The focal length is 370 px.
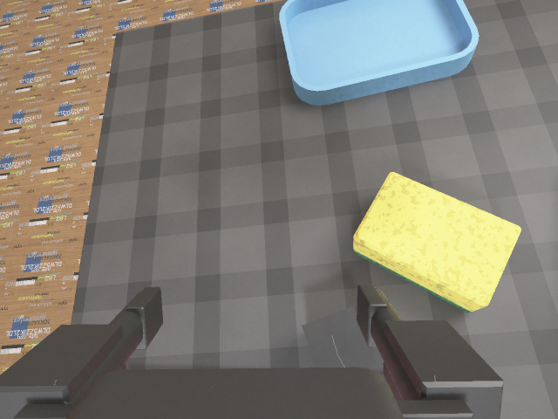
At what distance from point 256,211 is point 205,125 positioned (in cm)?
10.2

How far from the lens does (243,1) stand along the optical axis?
1.342 meters

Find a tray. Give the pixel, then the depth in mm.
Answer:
(373,44), 337 mm

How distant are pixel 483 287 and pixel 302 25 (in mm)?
284

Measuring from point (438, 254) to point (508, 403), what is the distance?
0.097 m

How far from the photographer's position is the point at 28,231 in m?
1.119

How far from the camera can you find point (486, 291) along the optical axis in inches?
8.48

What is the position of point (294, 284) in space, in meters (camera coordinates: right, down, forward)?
(0.011, 0.055, 0.270)

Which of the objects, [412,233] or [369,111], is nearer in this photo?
[412,233]

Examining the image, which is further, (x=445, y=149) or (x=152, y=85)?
(x=152, y=85)

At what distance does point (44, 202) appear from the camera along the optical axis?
115.0cm

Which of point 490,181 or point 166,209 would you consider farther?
point 166,209

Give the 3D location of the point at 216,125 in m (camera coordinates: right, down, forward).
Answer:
(-0.057, -0.077, 0.337)

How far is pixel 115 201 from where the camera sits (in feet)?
1.063

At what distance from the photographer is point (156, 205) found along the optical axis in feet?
1.035

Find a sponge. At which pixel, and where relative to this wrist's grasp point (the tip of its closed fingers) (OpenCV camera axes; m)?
(436, 242), offset (0.107, -0.023, 0.061)

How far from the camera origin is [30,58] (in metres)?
1.422

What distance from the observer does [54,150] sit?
1225mm

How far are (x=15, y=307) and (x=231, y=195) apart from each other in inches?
41.11
